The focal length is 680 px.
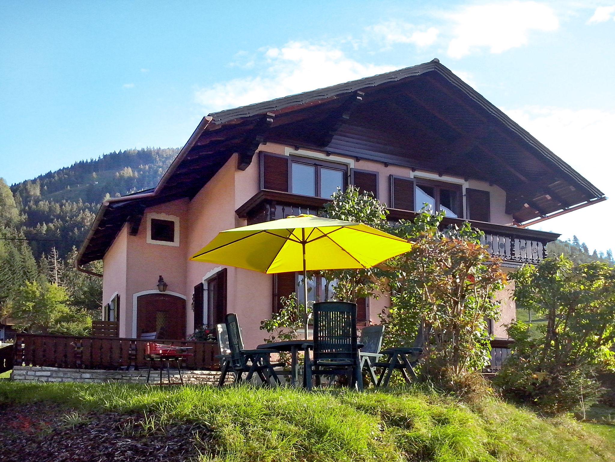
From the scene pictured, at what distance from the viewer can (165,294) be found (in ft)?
55.4

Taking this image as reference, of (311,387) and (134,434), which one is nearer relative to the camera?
(134,434)

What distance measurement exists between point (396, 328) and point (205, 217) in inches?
261

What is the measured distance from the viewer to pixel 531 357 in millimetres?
9562

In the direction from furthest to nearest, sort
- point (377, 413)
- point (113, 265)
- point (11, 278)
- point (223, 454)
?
1. point (11, 278)
2. point (113, 265)
3. point (377, 413)
4. point (223, 454)

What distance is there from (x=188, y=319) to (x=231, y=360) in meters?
8.99

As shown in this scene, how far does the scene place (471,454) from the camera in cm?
585

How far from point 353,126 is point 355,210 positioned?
15.5 ft

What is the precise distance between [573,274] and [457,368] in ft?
9.65

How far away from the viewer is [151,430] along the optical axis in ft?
17.8

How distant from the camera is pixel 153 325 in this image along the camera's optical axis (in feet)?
54.4

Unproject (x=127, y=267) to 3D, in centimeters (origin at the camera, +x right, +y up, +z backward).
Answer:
(-445, -91, -1669)

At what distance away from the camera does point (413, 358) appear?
883 centimetres

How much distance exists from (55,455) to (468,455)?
342 centimetres

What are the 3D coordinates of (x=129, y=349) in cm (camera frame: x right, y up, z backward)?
(-325, -217, -1234)

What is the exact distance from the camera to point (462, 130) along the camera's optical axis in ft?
53.8

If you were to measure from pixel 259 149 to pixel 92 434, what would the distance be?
8.94 meters

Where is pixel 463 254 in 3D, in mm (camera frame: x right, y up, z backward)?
(1989, -301, -8633)

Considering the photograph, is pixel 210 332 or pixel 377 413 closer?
pixel 377 413

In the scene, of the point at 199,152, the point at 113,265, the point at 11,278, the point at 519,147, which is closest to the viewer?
the point at 199,152

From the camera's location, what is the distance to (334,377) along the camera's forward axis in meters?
9.05

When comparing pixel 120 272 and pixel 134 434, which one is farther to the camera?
pixel 120 272

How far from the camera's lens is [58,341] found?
12016 mm
